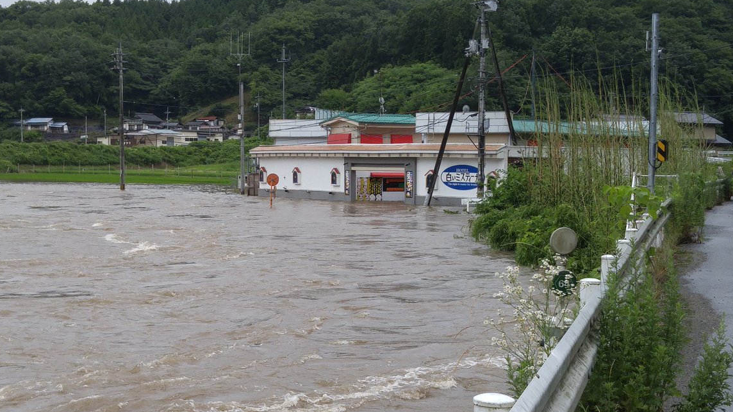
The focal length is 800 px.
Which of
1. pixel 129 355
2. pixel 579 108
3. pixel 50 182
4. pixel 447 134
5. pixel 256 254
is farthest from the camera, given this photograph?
pixel 50 182

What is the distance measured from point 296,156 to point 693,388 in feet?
149

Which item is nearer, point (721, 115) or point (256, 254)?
point (256, 254)

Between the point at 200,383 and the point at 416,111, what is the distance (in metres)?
64.6

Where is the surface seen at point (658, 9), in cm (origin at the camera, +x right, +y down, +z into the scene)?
(2282, -1533, 6227)

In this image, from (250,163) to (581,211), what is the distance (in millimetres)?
55812

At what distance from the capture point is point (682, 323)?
860cm

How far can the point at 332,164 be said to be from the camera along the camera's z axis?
4775cm

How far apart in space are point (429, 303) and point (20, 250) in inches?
497

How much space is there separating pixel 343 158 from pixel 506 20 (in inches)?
1318

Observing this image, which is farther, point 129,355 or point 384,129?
point 384,129

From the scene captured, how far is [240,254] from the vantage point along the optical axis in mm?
20006

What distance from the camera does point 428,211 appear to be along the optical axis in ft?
124

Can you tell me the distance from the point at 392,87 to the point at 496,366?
71611 mm

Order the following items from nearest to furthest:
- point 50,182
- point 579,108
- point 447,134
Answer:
point 579,108, point 447,134, point 50,182

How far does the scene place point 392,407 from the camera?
296 inches

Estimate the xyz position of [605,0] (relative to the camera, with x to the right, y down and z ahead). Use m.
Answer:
(21.77, -18.76, 72.65)

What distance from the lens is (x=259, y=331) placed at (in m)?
10.9

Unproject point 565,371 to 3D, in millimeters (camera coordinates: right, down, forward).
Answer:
(1077, 895, 4306)

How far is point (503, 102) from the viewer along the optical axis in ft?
124

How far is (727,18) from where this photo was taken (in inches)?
2376

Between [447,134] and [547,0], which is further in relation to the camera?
[547,0]

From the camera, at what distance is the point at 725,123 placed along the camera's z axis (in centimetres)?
6683
